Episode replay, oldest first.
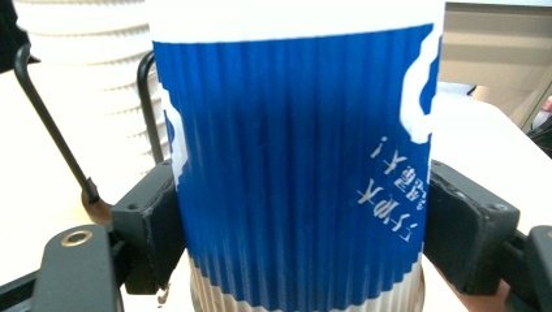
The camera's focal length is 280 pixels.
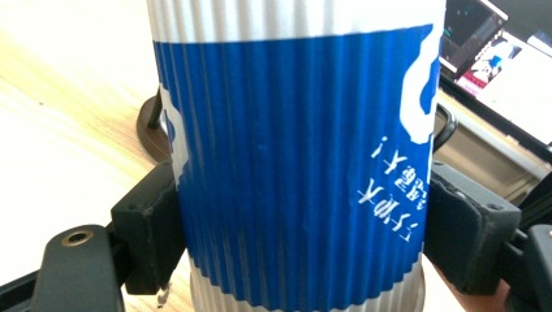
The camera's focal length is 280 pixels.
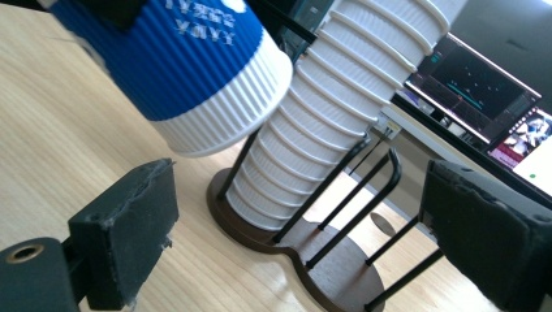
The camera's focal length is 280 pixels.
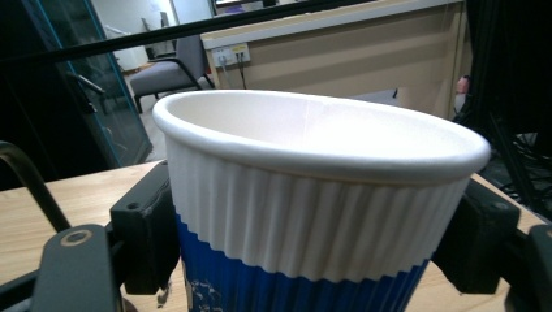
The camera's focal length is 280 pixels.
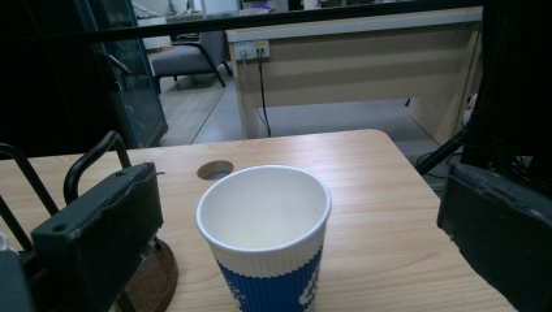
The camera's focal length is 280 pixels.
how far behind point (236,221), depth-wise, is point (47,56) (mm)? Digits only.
895
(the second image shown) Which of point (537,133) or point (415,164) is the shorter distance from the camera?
point (415,164)
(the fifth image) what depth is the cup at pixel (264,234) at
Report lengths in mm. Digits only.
216
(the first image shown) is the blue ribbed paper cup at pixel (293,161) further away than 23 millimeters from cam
yes
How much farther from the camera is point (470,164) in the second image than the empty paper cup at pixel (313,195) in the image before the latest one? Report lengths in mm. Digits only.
1427
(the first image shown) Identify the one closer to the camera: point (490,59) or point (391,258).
point (391,258)
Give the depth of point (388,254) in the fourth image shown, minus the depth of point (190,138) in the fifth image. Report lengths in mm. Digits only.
-2013
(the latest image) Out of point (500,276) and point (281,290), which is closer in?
point (500,276)
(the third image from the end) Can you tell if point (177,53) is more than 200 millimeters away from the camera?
no
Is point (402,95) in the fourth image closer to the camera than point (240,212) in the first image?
no
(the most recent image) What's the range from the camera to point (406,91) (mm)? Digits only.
1492
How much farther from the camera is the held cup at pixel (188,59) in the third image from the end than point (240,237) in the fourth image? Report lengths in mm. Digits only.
49
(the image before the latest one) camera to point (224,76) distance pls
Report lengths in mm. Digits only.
1356
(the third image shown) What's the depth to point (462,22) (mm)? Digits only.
2204
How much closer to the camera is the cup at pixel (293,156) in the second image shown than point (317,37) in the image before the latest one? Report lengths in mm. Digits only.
1268
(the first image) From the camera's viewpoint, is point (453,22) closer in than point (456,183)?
no
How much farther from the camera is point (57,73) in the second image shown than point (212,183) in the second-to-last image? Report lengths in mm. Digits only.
162
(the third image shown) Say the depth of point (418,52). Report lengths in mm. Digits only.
192
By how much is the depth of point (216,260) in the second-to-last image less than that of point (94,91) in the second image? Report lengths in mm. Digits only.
162
